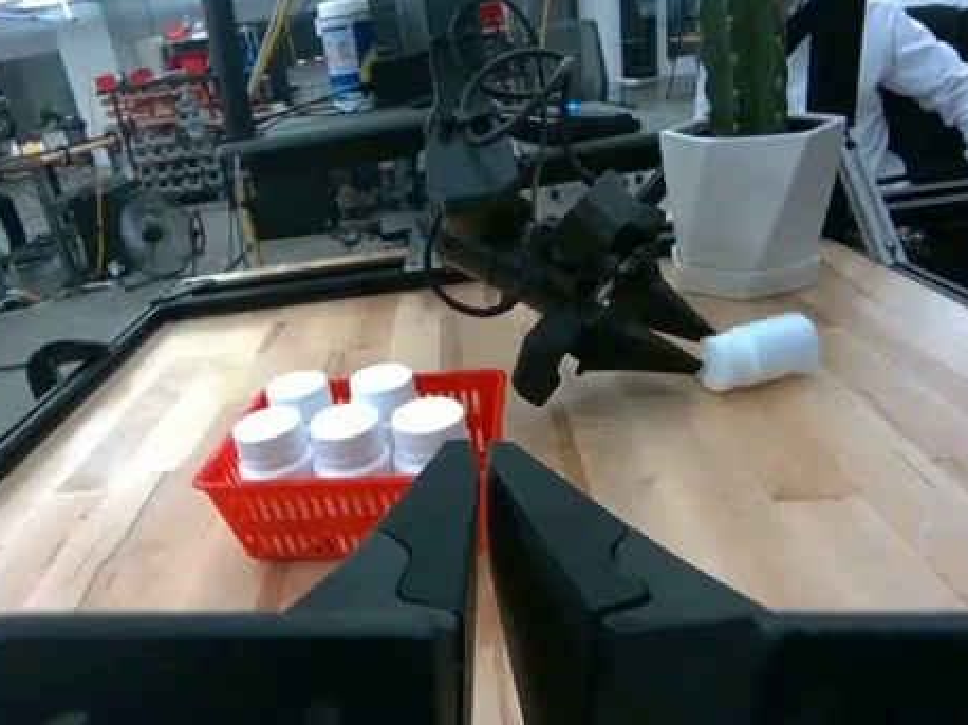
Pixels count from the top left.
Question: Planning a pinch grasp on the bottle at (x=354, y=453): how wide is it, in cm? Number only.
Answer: 3.4

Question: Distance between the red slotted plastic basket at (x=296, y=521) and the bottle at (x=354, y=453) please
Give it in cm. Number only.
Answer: 4.7

